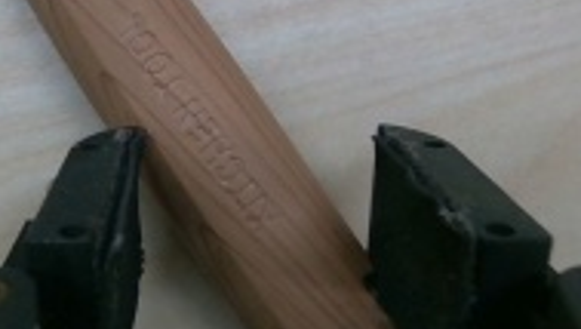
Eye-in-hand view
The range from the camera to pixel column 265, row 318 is 10.6 centimeters.
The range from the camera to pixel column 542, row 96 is 13.6 centimeters.
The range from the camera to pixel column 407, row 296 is 8.9 centimeters.
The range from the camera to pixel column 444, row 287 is 7.9 centimeters.
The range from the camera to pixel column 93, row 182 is 7.8 centimeters.
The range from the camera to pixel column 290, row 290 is 9.8 centimeters.
